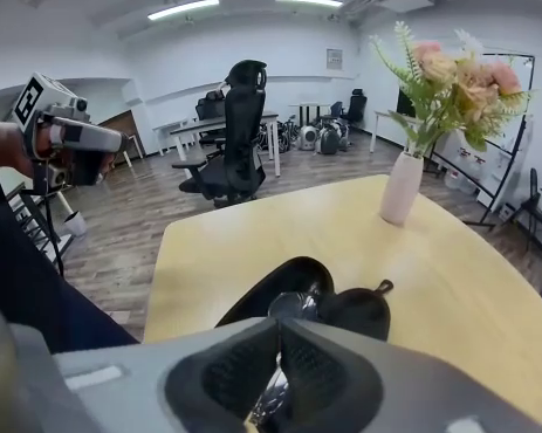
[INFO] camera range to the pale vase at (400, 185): 0.26 m
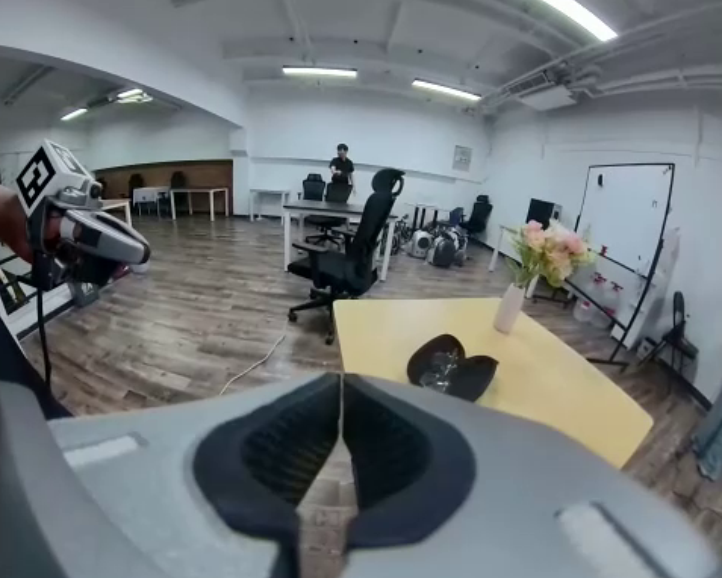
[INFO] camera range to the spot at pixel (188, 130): 3.85 m
